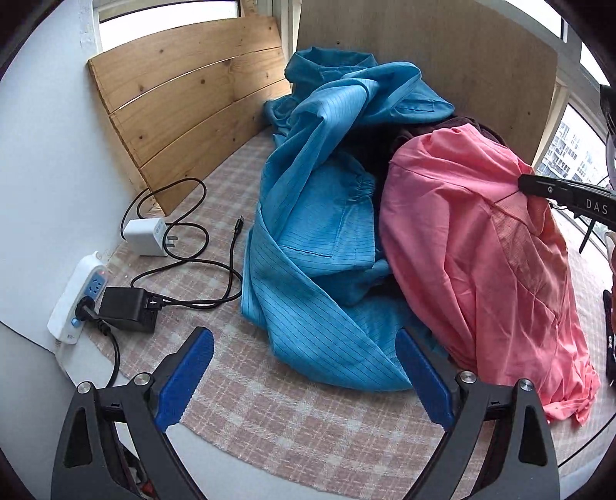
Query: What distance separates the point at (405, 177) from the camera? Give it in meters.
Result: 0.217 meters.
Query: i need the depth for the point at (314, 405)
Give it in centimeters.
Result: 20.0 centimeters.
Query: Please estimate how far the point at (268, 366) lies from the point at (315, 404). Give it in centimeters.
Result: 6.1 centimeters.
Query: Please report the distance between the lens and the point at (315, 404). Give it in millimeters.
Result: 201 millimeters.
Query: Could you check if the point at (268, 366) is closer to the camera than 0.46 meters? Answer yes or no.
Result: Yes.
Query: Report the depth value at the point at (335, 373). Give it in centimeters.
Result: 19.5 centimeters.
